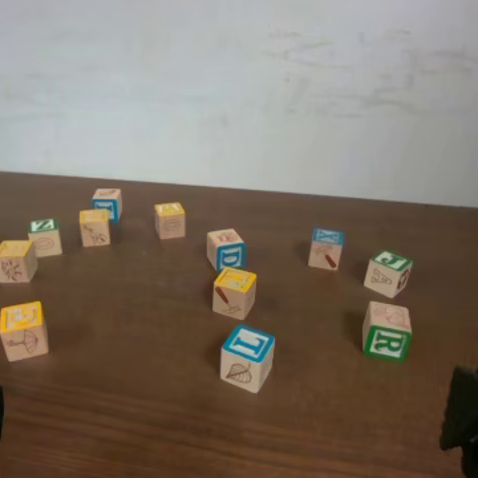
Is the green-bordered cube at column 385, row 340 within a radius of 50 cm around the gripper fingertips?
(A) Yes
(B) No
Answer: A
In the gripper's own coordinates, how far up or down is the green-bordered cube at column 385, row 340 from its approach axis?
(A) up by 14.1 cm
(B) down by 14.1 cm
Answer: B
